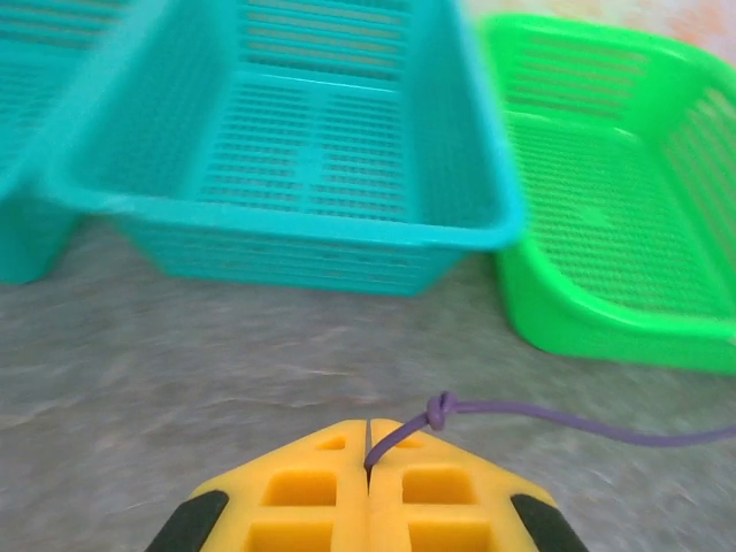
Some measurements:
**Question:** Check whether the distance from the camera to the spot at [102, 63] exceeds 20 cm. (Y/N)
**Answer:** Y.

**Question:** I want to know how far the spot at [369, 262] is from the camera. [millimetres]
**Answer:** Looks like 277 mm.

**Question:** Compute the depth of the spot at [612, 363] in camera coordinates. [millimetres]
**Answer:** It's about 325 mm away.

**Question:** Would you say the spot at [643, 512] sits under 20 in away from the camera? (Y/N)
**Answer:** Y.

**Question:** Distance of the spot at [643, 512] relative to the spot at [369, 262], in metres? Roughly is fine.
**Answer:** roughly 0.22 m

